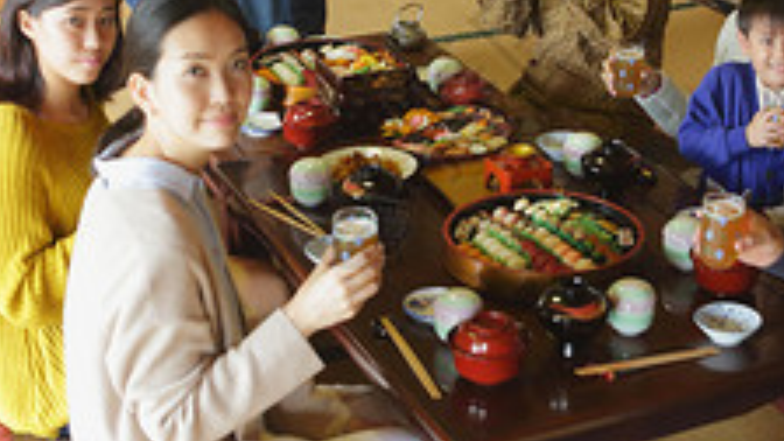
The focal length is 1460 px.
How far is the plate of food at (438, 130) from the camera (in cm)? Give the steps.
Edges: (381, 138), (512, 130)
Real span ≈ 30.5 cm
Apparent span = √((512 - 381)² + (138 - 130)²) = 131 px
Depth = focal length × real span / apparent span = 1460 × 30.5 / 131 = 339.9 cm
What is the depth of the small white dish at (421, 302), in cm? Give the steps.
Edges: (403, 314), (447, 288)
Real span ≈ 9.1 cm
Apparent span = √((447 - 403)² + (314 - 288)²) = 51 px
Depth = focal length × real span / apparent span = 1460 × 9.1 / 51 = 260.5 cm
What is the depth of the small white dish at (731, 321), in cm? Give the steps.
Edges: (692, 321), (763, 321)
Real span ≈ 12.5 cm
Apparent span = 763 - 692 = 71 px
Depth = focal length × real span / apparent span = 1460 × 12.5 / 71 = 257.0 cm
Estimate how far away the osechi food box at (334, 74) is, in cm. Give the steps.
Edges: (255, 69), (413, 69)
Real span ≈ 39.6 cm
Apparent span = 413 - 255 = 158 px
Depth = focal length × real span / apparent span = 1460 × 39.6 / 158 = 365.9 cm
